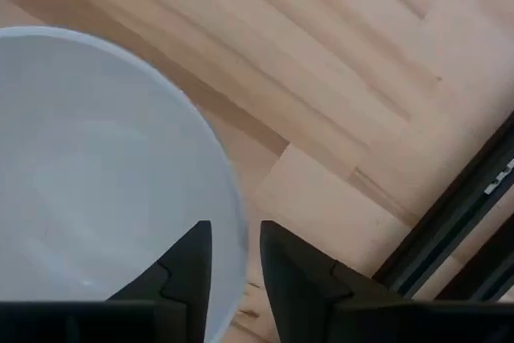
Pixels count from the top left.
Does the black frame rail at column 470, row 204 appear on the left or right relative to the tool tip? right
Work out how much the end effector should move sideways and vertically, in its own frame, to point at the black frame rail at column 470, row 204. 17.5 cm to the right and 4.2 cm down
